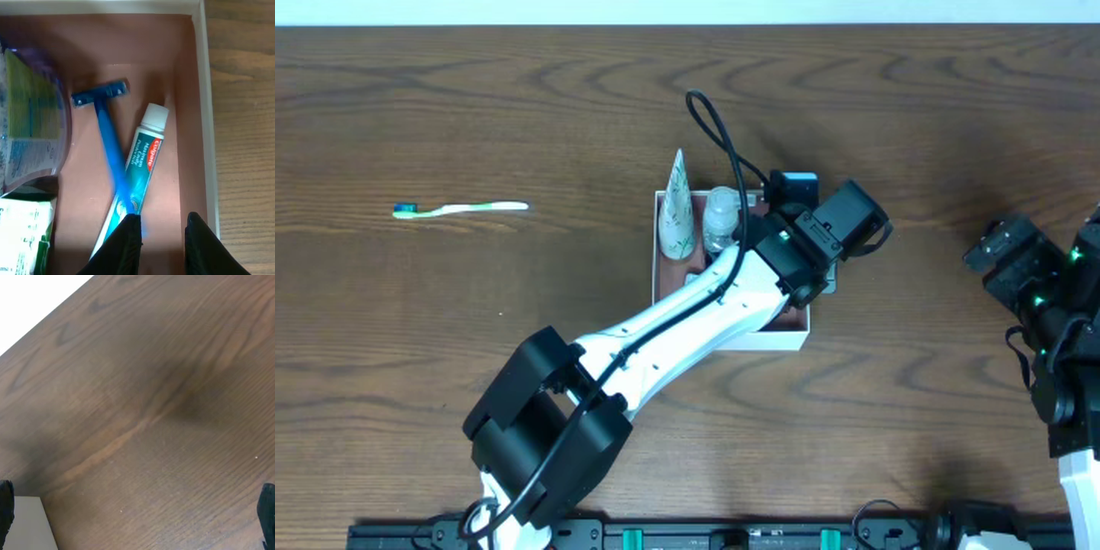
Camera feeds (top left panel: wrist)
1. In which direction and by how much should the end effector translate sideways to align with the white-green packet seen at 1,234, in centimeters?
left: 10.0 cm
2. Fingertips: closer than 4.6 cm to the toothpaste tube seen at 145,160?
no
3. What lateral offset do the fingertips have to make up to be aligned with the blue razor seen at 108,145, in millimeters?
left: 36 mm
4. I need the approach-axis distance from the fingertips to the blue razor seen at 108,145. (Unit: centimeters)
9.5 cm
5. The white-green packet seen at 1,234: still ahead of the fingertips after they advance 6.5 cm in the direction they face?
no
